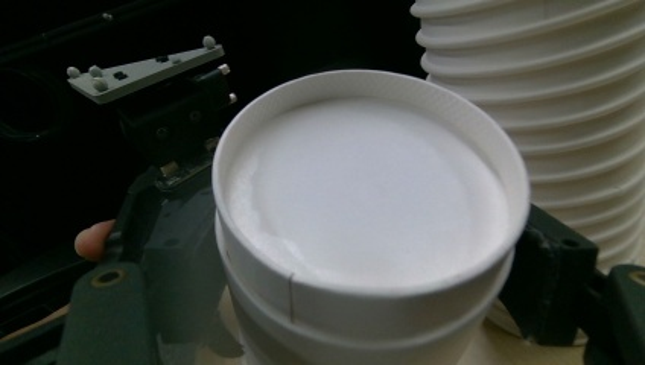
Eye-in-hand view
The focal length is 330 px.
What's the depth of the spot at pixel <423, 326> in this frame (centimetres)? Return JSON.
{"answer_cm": 5.8}
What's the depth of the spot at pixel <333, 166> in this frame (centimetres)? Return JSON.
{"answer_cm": 7.8}
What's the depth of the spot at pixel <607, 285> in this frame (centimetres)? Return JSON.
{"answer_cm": 6.6}
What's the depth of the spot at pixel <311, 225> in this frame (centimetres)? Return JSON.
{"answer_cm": 6.8}
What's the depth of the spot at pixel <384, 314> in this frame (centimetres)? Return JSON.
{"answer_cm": 5.4}
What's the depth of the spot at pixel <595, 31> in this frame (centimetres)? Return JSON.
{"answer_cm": 10.7}
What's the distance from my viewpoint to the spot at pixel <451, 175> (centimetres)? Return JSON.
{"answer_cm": 7.7}
